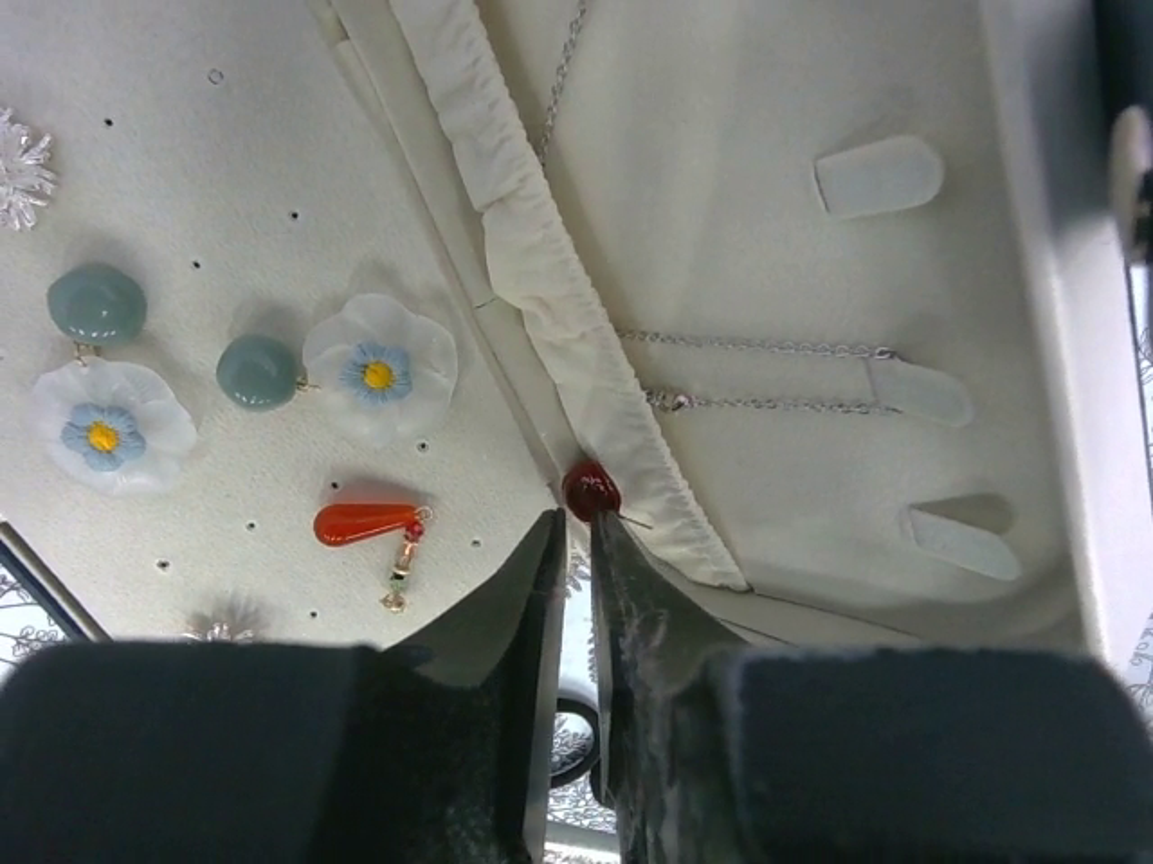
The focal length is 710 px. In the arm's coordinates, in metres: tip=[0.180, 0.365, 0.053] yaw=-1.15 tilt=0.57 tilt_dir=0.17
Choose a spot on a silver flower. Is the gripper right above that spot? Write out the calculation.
Silver flower: pixel (29, 184)
Going straight down, the gripper lands at: (574, 512)
Error right in the picture ~ -0.095 m
Error up in the picture ~ 0.070 m
Picture right, in the arm's axes = (cos(yaw), sin(yaw)) = (cos(-1.15), sin(-1.15)) = (0.408, -0.913)
Picture up, in the arm's axes = (-sin(yaw), cos(yaw)) = (0.913, 0.408)
Move = error right * picture right + error up * picture up = -0.095 * (0.408, -0.913) + 0.070 * (0.913, 0.408) = (0.025, 0.115) m
Goal = tip + move = (0.180, 0.365) + (0.025, 0.115) = (0.205, 0.480) m
Length of the move = sqrt(0.025**2 + 0.115**2) = 0.118 m
Lined up (within 0.02 m)? 0.118 >= 0.02, so no
